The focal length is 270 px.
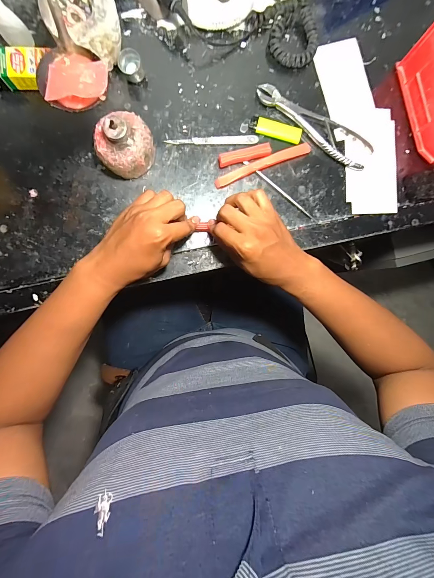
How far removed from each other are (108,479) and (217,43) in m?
0.557

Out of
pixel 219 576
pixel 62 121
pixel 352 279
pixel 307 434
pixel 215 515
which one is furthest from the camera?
pixel 352 279

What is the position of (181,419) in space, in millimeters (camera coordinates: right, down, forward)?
(-34, 127, 266)

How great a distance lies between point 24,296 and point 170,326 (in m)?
0.281

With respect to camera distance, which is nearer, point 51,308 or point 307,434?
point 307,434

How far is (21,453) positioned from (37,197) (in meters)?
0.325

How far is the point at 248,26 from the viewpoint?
40.5 centimetres

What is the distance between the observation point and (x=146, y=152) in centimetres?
36.0

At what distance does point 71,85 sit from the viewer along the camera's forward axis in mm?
288

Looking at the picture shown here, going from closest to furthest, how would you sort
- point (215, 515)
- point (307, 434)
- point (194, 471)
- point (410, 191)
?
point (215, 515), point (194, 471), point (307, 434), point (410, 191)

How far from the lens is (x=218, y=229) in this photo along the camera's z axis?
0.347 meters

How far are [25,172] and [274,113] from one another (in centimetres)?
37.1

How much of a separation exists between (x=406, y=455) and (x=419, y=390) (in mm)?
138

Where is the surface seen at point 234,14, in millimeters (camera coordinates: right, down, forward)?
(25, -389, 384)

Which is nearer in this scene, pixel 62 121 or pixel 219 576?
pixel 219 576

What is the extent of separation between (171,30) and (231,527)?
1.914 feet

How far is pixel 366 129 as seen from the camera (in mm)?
421

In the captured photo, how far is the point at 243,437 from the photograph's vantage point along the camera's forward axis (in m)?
0.235

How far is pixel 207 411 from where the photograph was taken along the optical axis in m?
0.271

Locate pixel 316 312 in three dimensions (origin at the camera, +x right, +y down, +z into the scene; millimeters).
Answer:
(139, 32, 377)

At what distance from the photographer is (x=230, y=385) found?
317 mm

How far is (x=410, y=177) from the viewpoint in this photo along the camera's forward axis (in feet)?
1.403

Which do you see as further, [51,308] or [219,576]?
[51,308]
